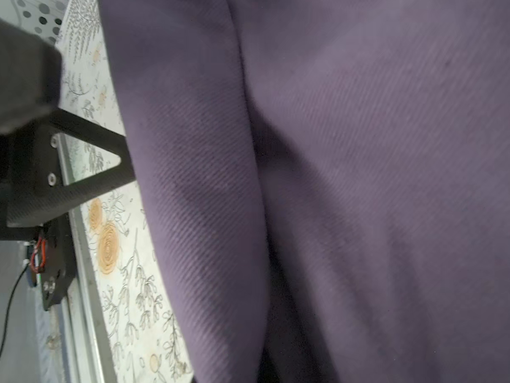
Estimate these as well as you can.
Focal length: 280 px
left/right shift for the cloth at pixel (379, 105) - right: 3.6cm
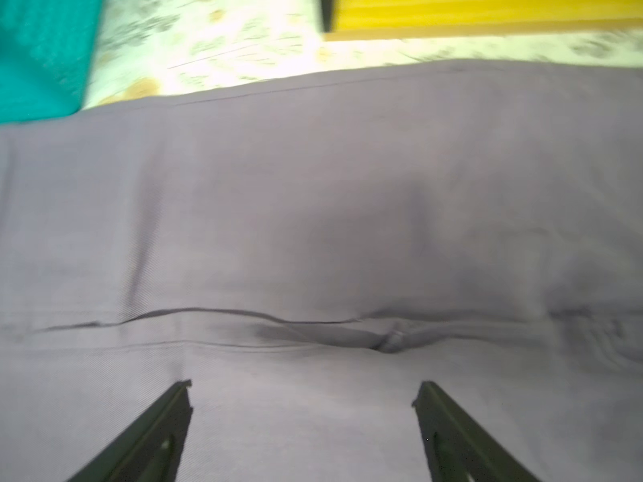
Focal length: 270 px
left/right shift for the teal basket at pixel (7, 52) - left: 25.7cm
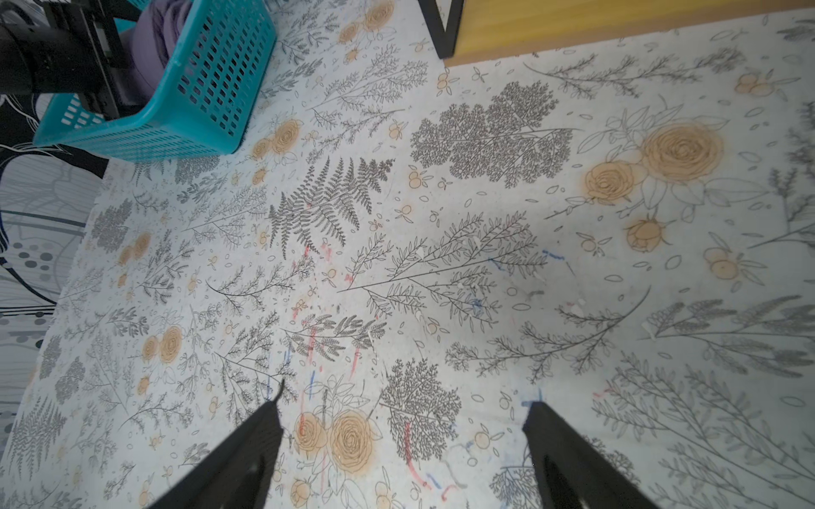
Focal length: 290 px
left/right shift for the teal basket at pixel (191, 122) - left: 23.9cm
